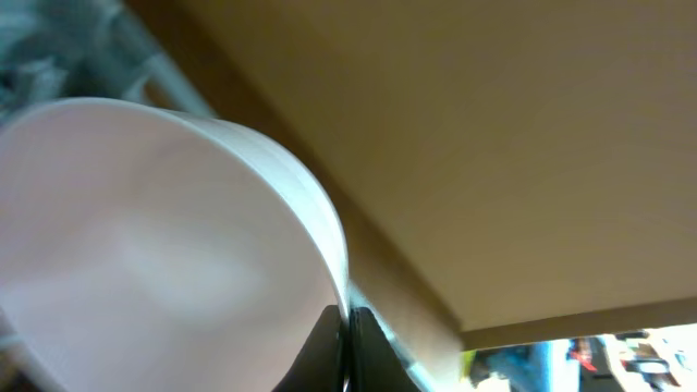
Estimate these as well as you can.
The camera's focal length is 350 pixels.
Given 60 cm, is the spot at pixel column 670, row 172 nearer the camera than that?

Yes

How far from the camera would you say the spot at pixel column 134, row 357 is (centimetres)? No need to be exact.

13 cm

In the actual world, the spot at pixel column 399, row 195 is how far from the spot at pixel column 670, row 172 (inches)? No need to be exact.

11 in

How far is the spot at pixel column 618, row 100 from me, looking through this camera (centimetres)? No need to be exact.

33 cm

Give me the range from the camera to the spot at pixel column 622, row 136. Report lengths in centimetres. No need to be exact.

35 cm

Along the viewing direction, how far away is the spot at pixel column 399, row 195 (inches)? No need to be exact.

19 in

